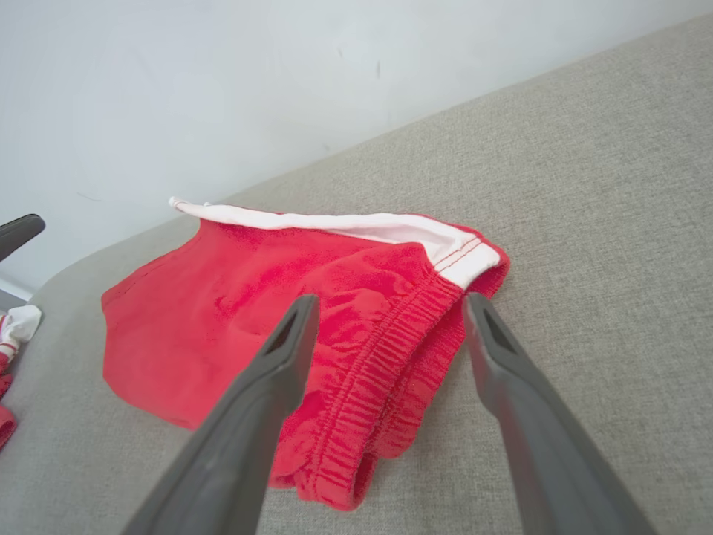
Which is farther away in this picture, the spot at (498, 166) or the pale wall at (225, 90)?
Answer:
pale wall at (225, 90)
